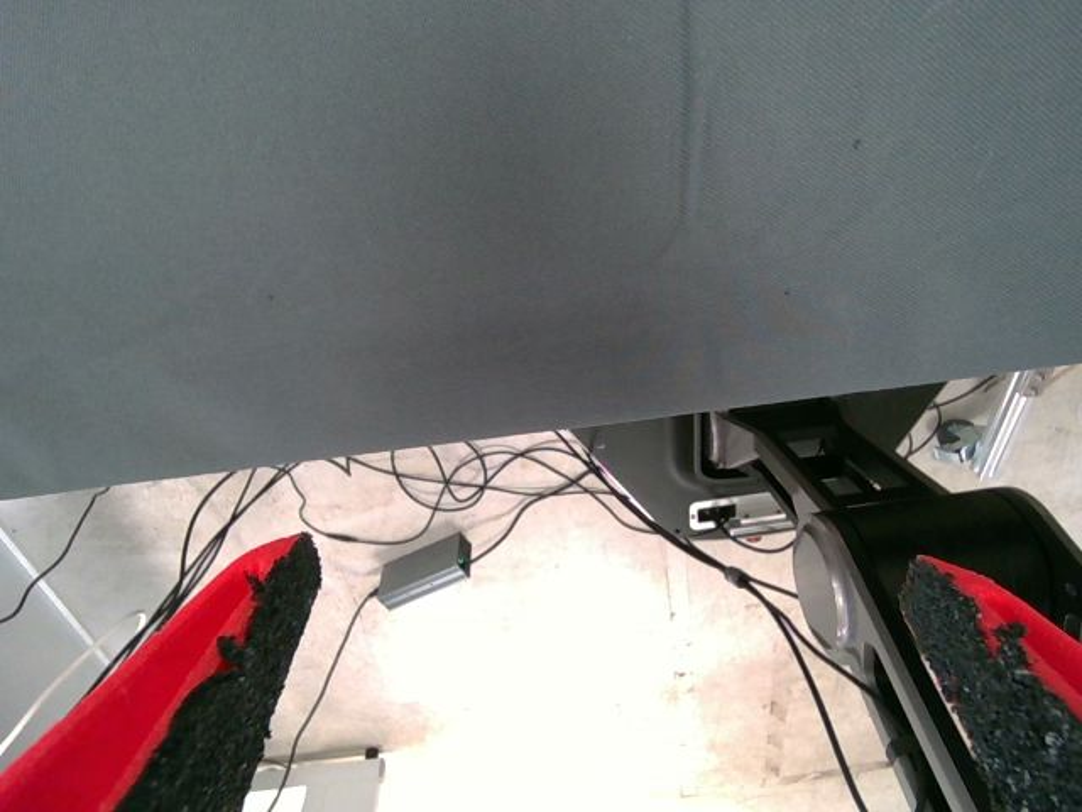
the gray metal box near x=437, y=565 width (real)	93 millimetres.
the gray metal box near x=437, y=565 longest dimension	215 millimetres.
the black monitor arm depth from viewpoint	531 millimetres.
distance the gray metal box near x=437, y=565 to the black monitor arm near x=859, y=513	1014 millimetres.
